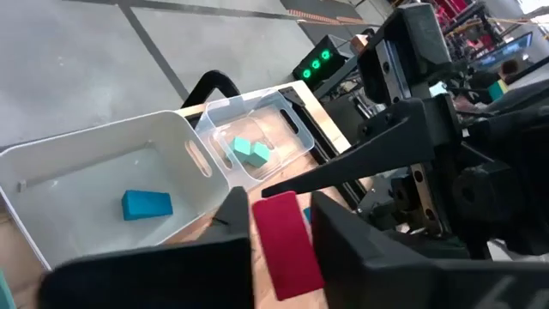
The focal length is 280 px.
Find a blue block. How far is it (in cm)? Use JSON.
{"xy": [146, 204], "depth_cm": 34.0}
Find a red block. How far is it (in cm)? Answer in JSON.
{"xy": [294, 269], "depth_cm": 8.8}
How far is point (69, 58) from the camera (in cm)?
130.6
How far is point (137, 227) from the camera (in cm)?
33.6
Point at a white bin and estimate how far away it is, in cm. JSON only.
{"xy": [69, 172], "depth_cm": 31.6}
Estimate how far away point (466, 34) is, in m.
2.466
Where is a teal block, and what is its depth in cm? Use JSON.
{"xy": [260, 154], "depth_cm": 49.3}
